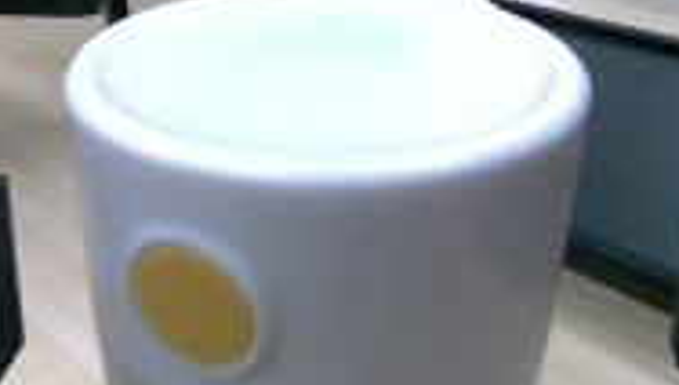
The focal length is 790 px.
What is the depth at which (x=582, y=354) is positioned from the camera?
0.235 m

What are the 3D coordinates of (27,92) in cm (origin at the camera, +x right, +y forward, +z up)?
(-15.4, 37.5, 4.9)

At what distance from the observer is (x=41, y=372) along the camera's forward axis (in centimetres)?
21.3

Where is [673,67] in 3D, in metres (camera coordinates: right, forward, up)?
(0.156, 0.384, 0.060)

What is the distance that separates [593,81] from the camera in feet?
1.218

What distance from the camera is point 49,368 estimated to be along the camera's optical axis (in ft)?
0.706

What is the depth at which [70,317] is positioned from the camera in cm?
23.3

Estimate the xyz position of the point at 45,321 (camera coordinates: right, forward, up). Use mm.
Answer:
(-88, 232, -39)

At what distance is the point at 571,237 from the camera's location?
25.7cm

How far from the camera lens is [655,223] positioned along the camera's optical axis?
276 mm

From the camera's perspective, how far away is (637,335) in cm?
24.2

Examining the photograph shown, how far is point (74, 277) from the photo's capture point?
25.0 centimetres

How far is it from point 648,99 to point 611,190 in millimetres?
83

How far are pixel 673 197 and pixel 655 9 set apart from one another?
230 mm
